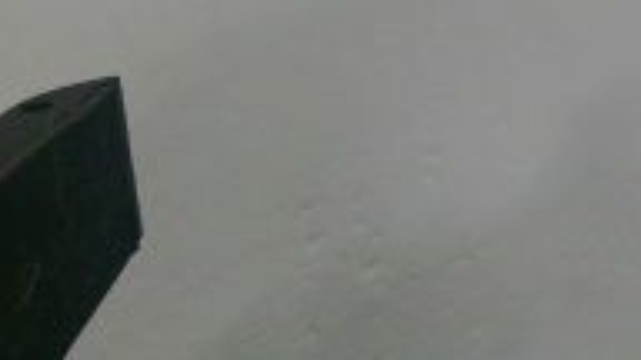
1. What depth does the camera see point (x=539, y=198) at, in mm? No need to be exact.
139
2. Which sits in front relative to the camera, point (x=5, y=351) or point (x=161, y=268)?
point (x=5, y=351)
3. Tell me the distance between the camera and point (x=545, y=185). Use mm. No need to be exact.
140
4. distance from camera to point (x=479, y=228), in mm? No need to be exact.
138
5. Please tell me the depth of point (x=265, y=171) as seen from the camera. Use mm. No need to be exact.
148
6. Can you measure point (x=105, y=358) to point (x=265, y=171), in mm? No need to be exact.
44
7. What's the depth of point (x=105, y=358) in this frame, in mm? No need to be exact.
137
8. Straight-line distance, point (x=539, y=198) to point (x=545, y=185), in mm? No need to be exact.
3
